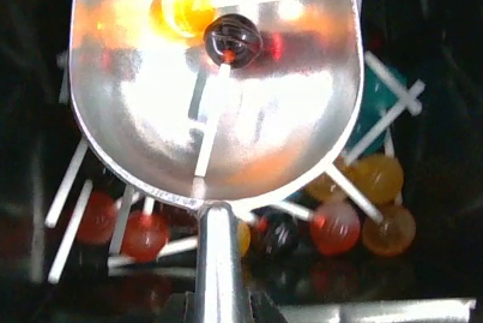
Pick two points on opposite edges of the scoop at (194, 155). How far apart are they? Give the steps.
True size ≈ 4.4 cm
Edge pixels: (108, 166), (348, 137)
Size in the image = √((348 − 108)² + (166 − 137)²) = 242 px
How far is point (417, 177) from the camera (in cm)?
13.2
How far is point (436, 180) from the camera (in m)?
0.122
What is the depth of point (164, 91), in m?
0.101
